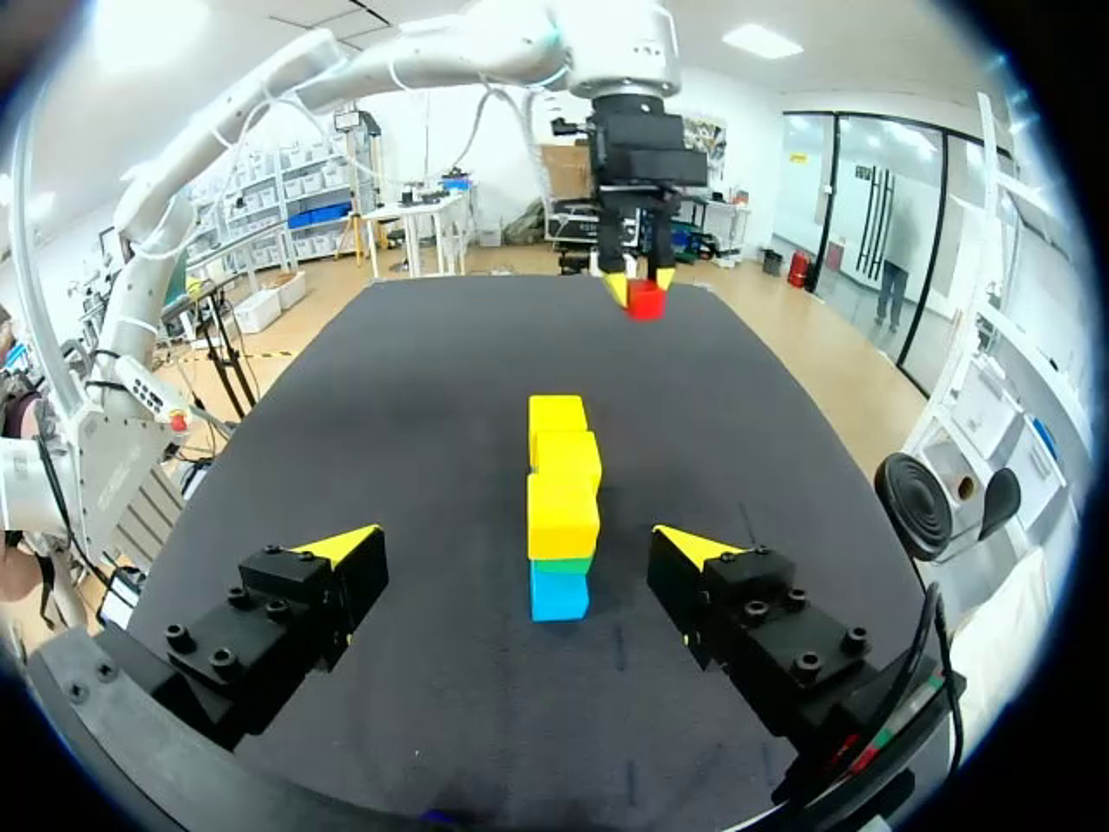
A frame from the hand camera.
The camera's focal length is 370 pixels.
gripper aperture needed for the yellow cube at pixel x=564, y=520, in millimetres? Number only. 30
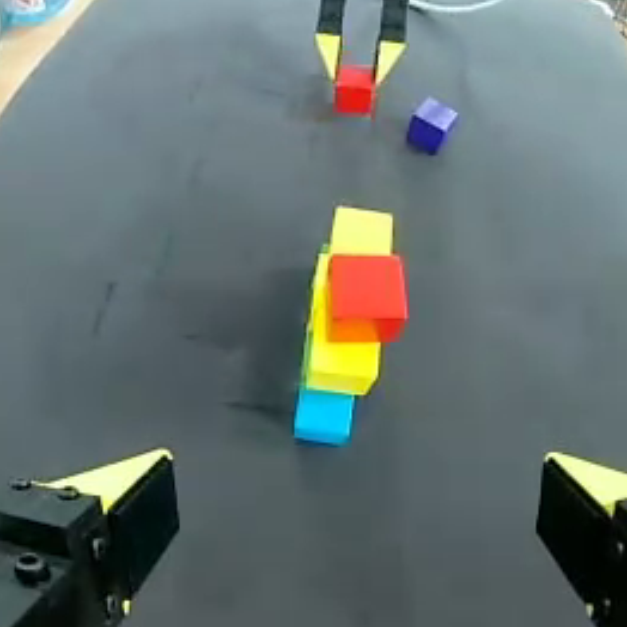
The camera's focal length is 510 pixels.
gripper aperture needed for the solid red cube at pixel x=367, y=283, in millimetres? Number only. 32
